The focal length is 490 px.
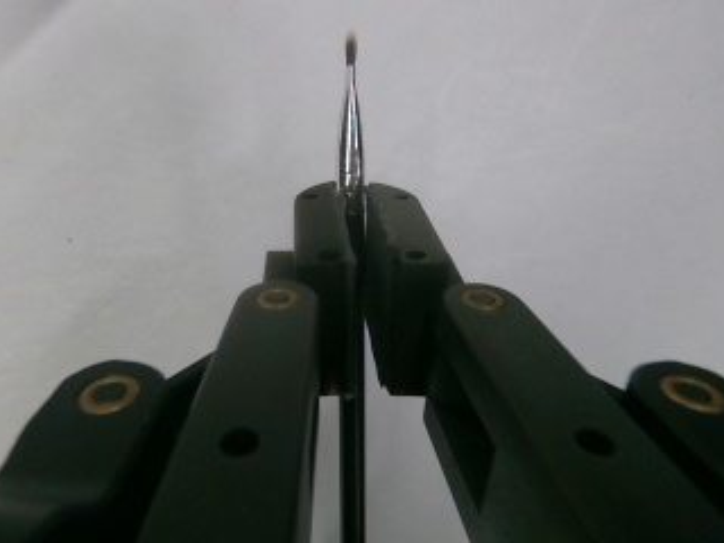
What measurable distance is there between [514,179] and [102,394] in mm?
145

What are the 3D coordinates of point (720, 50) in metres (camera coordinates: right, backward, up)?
(0.129, -0.187, 0.080)

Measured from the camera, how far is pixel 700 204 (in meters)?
0.176

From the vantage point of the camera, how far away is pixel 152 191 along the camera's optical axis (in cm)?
15.2

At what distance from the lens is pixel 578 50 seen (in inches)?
7.11

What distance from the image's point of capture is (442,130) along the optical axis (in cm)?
16.9

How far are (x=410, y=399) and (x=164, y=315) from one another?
8.0cm

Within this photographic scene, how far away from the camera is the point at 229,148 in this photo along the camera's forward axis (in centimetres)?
15.8

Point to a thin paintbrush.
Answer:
(349, 136)

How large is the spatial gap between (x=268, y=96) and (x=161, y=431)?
5.10 inches

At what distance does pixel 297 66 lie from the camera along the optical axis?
16.6 cm

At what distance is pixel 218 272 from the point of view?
0.495ft

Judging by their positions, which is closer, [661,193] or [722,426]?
[722,426]

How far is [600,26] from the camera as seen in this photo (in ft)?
0.602

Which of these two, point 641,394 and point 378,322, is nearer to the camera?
point 641,394

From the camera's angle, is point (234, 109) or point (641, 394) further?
point (234, 109)

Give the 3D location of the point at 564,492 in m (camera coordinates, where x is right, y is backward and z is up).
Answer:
(0.020, -0.050, -0.022)

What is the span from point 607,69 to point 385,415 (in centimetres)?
14.4
